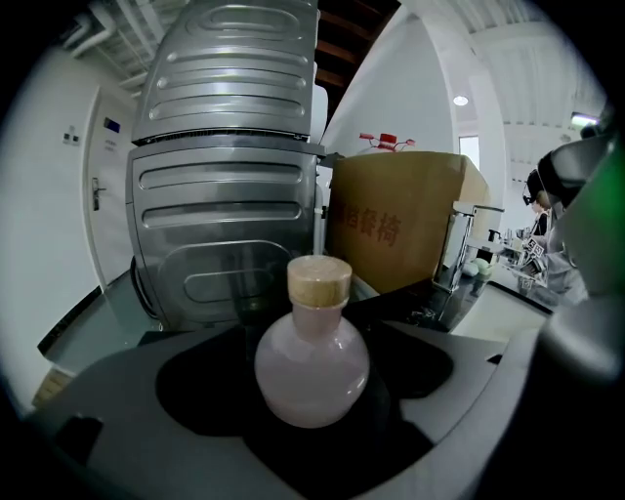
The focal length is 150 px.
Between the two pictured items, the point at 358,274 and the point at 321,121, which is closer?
the point at 321,121

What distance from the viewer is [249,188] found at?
31.7cm

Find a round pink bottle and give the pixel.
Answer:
[313, 367]

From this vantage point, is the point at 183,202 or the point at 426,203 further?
the point at 426,203

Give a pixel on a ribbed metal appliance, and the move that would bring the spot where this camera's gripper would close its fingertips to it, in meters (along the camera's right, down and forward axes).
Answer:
(229, 194), offset (-0.200, -0.183, 0.194)

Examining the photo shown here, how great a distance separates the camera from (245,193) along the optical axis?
1.041 ft

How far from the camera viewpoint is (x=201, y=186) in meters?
0.27

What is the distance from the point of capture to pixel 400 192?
0.35 metres

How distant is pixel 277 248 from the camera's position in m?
0.39

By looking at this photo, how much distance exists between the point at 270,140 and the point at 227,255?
30.3cm

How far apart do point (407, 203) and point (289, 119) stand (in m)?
0.37

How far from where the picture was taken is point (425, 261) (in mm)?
303

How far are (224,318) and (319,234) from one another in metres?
0.39

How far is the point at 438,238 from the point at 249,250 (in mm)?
455

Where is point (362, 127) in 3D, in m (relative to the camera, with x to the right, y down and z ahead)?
(0.462, -1.144, 1.096)

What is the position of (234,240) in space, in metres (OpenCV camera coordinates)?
(-0.193, -0.024, 0.340)

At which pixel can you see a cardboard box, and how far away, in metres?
(396, 229), 0.373 metres

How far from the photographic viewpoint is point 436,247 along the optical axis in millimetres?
277

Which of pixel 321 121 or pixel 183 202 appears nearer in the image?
pixel 183 202

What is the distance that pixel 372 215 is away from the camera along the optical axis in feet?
1.48
